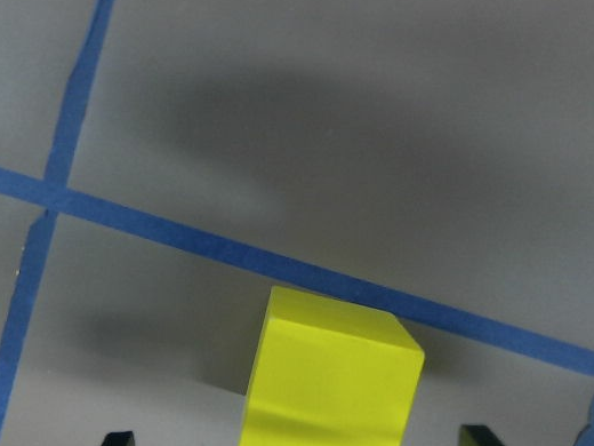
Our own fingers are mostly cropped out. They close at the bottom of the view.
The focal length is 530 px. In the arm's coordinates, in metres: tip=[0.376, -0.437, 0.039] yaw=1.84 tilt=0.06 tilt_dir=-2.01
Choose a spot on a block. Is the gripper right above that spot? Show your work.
Block: at (328, 391)
Going straight down, the gripper lands at: (293, 440)
Gap right in the picture ≈ 0.010 m
Gap up in the picture ≈ 0.017 m
Picture right, in the arm's axes = (cos(yaw), sin(yaw)) = (cos(1.84), sin(1.84)) = (-0.266, 0.964)
Picture up, in the arm's axes = (-sin(yaw), cos(yaw)) = (-0.964, -0.266)
Move = gap right × picture right + gap up × picture up = 0.010 × (-0.266, 0.964) + 0.017 × (-0.964, -0.266) = (-0.019, 0.005) m
Goal = tip + move = (0.376, -0.437) + (-0.019, 0.005) = (0.357, -0.432) m
Length of the move = √((-0.019)² + 0.005²) = 0.01965 m
Lined up (within 0.02 m)? 0.01965 < 0.02, so yes
